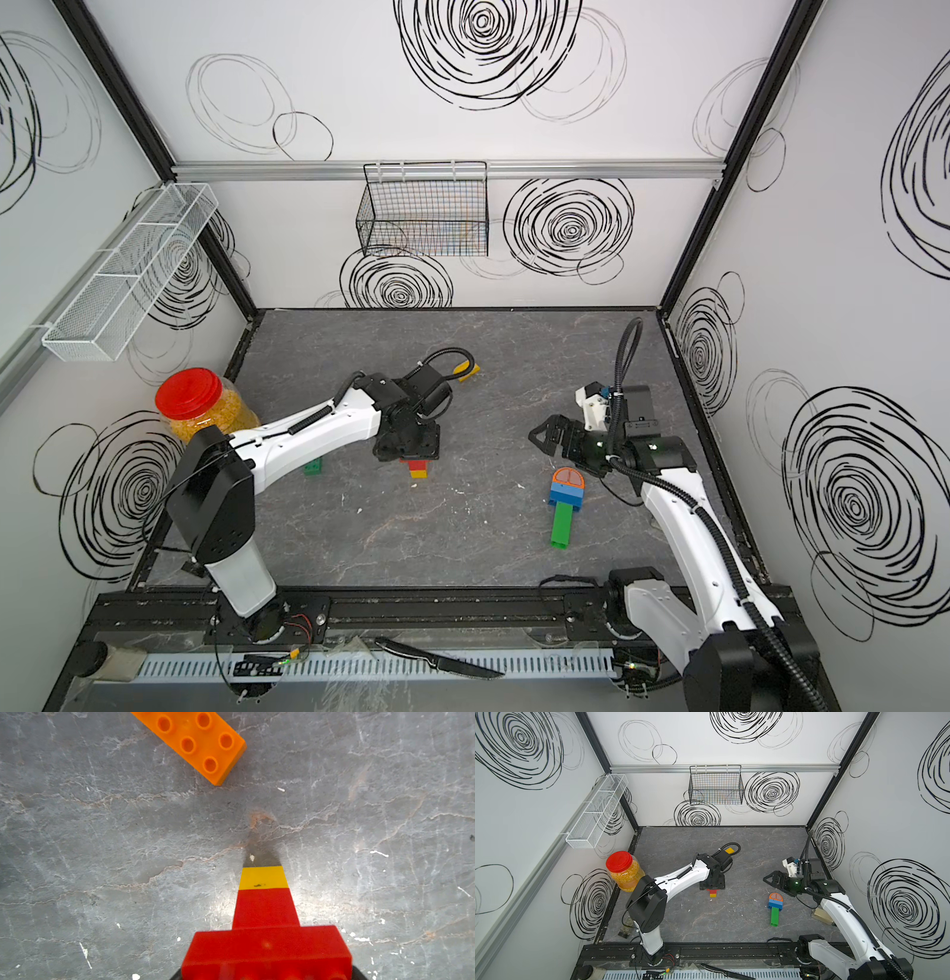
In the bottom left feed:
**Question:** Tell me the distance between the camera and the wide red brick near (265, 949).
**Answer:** I'd estimate 0.088 m.

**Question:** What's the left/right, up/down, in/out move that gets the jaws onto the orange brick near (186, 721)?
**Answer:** Go 0.049 m left, 0.094 m up and 0.082 m forward.

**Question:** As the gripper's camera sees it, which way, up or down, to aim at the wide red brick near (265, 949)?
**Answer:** It has to go up to point at the wide red brick near (265, 949).

